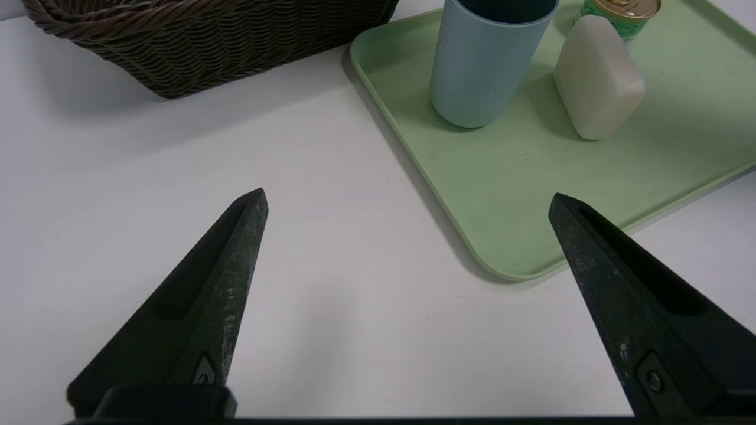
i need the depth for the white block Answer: Depth: 0.284 m.
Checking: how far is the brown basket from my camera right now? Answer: Somewhere near 0.275 m.
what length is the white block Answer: About 0.086 m.
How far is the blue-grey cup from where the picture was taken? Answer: It's about 0.228 m away.
